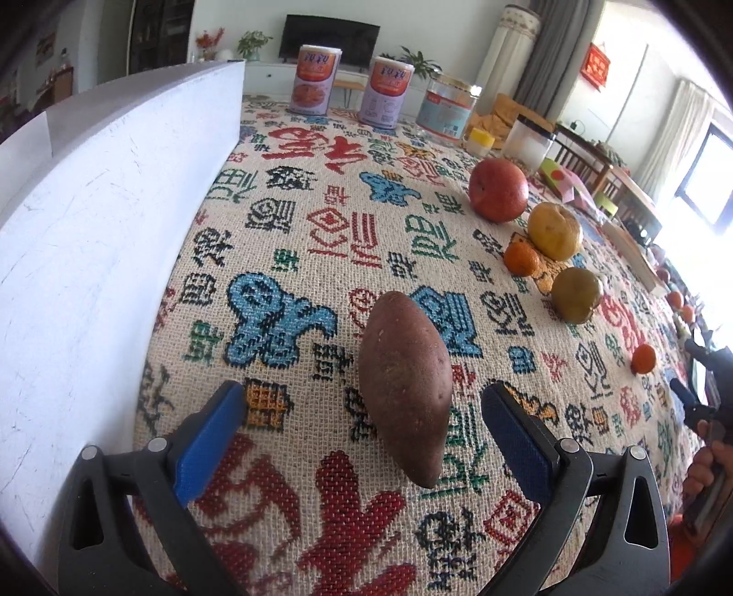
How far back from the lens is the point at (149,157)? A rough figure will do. 88 mm.
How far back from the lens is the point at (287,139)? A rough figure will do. 287 mm.
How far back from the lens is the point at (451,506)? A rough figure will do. 100 mm.
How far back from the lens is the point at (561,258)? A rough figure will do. 251 mm.
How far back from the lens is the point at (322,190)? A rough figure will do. 229 mm.
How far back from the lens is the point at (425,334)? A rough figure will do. 108 mm.
